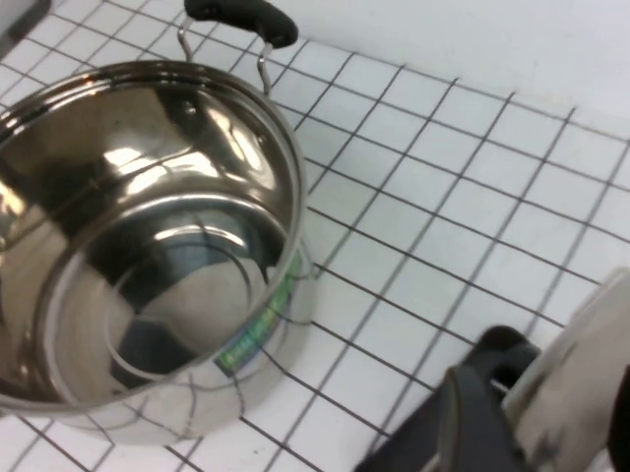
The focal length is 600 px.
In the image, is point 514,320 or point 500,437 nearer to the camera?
point 500,437

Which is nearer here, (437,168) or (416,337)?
(416,337)

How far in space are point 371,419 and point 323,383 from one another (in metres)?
0.039

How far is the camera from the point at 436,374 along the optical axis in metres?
0.390

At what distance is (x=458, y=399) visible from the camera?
0.098m

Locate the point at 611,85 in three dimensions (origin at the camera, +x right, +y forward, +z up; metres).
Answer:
(0.215, 0.433, 0.118)

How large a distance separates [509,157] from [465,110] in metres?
0.058

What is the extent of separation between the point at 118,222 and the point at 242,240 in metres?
0.091

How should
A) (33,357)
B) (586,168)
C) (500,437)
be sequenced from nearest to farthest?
(500,437) → (33,357) → (586,168)

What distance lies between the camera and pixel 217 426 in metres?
0.372

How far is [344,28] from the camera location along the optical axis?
0.514 metres

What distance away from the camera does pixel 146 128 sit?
397 mm

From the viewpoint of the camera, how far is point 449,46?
0.477 metres

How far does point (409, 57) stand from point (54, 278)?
1.088 feet

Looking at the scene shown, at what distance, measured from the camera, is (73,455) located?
39.7 centimetres

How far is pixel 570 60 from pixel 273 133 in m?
0.233

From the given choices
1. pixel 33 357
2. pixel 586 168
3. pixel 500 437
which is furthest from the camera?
pixel 586 168

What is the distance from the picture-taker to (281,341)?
35.2cm

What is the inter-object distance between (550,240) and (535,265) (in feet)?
0.074

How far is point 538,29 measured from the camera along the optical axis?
0.420 metres

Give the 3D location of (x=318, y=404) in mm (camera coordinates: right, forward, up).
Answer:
(3, 390, -102)

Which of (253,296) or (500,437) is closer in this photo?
(500,437)

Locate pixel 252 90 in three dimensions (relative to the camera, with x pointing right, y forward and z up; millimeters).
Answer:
(-37, 361, 95)
